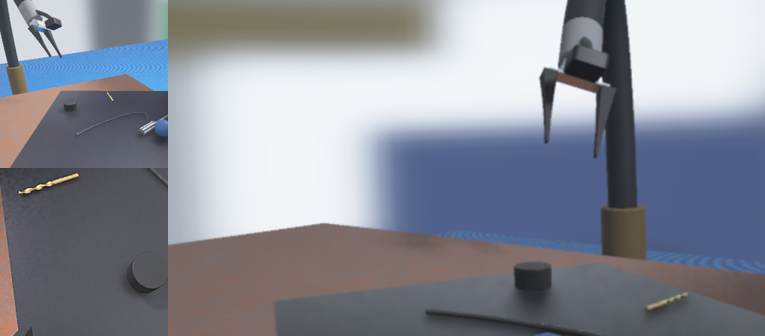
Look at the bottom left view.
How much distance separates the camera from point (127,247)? ~271 mm
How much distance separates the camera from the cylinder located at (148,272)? ~237 mm
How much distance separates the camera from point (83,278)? ~252 mm
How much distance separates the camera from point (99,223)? ~279 mm
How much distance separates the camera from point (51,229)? ~269 mm
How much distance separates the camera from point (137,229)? ~282 mm
